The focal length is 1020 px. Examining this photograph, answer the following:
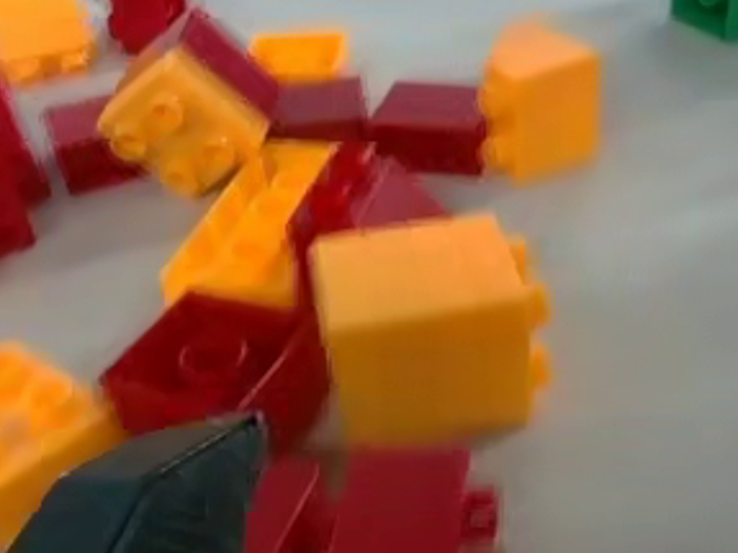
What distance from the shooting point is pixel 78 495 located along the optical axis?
7.9 centimetres

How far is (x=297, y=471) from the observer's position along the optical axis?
0.551ft

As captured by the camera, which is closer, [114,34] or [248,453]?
[248,453]

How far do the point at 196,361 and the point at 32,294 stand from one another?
8.4 cm

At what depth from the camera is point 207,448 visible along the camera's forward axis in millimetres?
90

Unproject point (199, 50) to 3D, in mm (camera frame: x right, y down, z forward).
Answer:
(-42, -57, 275)

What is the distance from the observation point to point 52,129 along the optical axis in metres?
0.301

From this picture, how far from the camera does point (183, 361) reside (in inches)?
7.62

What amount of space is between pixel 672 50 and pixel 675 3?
0.080 ft

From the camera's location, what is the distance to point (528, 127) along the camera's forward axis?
26.7 cm

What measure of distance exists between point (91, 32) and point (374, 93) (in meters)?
0.108

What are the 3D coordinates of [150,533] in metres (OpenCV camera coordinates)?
(-0.016, 0.019, 0.075)

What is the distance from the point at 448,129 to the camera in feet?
0.892

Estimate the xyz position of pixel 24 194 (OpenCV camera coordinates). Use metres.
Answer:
(-0.091, -0.021, 0.293)

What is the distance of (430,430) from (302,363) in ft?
0.091

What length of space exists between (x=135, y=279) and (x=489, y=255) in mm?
105

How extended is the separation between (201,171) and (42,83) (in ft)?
0.382

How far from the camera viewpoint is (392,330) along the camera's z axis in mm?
182

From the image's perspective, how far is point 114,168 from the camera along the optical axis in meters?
0.297
